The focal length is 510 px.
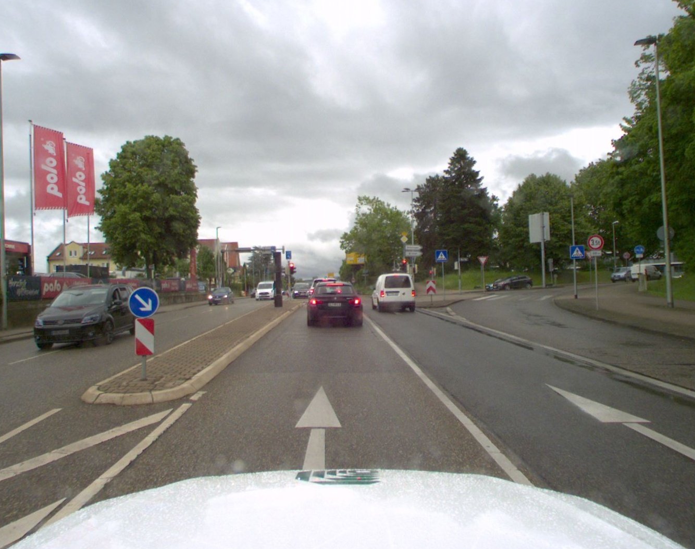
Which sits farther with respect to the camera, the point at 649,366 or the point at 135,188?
the point at 135,188

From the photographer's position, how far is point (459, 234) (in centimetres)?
7386

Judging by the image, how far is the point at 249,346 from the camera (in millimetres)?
11269

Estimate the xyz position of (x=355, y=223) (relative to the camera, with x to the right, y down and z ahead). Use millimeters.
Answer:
(978, -7257, 72563)

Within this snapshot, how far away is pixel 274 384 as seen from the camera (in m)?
7.20

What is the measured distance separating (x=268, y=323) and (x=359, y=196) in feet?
186

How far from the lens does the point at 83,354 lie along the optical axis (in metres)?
10.9

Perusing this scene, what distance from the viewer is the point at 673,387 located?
7.02 meters

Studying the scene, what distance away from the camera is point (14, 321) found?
19.5 meters

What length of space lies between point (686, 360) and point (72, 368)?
438 inches

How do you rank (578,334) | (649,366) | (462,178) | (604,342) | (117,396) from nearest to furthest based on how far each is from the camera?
(117,396) < (649,366) < (604,342) < (578,334) < (462,178)

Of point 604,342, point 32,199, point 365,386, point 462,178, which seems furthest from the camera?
point 462,178

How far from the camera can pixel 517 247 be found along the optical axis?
227ft

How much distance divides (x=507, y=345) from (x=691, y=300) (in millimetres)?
15762

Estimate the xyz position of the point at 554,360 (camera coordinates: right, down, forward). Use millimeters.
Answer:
(3732, 1544, 9285)

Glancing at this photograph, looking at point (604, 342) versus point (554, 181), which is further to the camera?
point (554, 181)

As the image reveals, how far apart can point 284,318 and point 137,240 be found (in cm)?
3502

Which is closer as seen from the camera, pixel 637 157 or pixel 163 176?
pixel 637 157

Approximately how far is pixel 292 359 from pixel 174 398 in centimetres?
336

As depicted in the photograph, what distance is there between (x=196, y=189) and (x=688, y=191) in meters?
44.8

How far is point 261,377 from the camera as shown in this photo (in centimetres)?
783

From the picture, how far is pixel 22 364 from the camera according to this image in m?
9.98

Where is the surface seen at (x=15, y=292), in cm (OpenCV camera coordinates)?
(-1340, 72, 1989)
